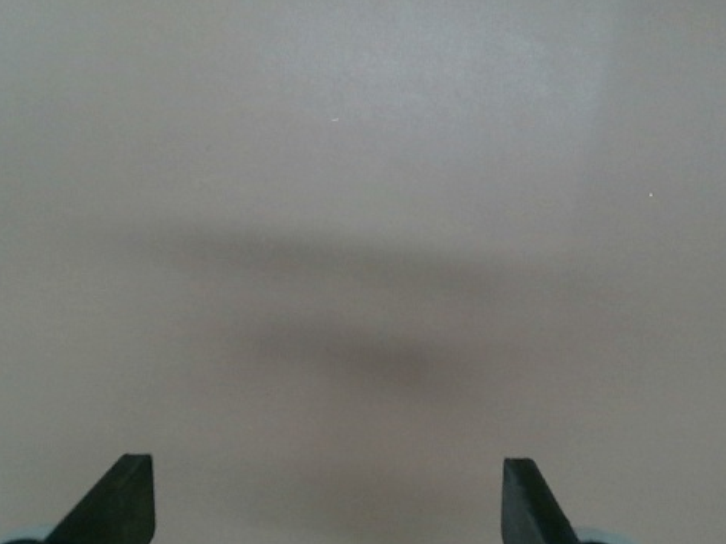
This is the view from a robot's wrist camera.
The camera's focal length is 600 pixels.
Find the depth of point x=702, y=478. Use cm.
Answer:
Roughly 54.6 centimeters from the viewpoint.
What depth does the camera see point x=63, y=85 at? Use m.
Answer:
It's roughly 0.491 meters from the lens.
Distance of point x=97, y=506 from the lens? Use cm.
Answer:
It's roughly 12.7 centimeters from the lens.
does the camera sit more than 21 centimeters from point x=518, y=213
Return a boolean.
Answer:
true
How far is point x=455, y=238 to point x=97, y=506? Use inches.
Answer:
Roughly 16.2 inches.
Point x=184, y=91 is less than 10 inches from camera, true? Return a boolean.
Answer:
false
